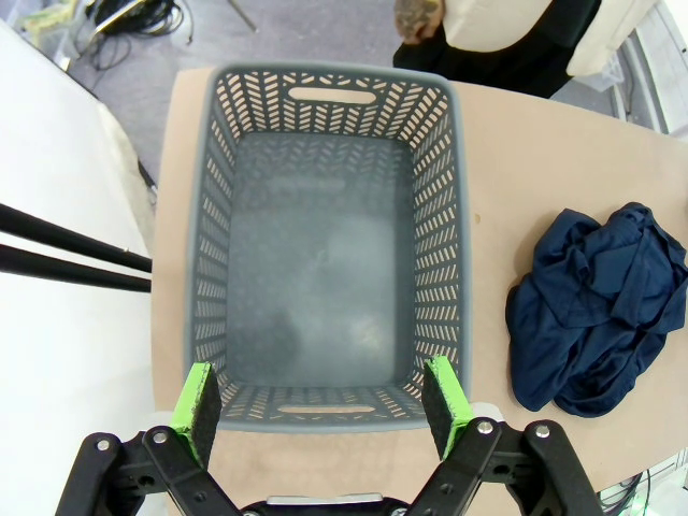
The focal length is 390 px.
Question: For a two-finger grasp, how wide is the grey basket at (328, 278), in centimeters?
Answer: About 22.3 cm, judging by the image.

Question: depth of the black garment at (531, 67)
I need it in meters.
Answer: Depth: 0.593 m.

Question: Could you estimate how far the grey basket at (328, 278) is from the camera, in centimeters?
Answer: About 41.5 cm from the camera.

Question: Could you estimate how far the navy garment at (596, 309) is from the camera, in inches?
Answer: Estimated at 16.0 in.

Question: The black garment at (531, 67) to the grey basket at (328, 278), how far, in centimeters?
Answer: Looks like 54.6 cm.

